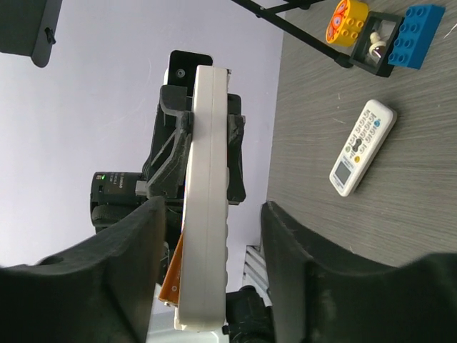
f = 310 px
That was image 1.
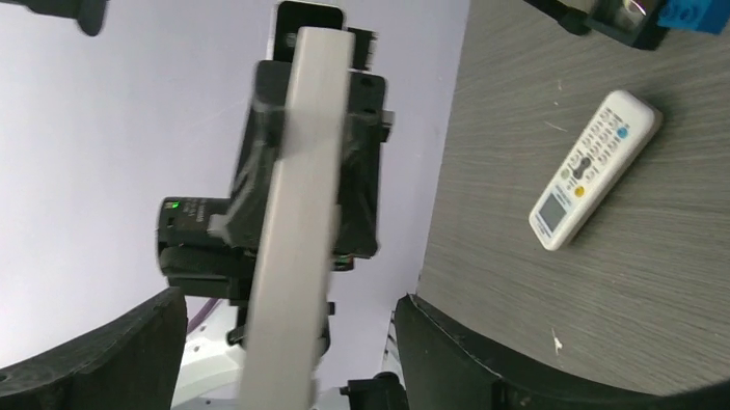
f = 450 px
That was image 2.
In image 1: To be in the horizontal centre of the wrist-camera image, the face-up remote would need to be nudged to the left.
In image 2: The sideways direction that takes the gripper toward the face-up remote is right.
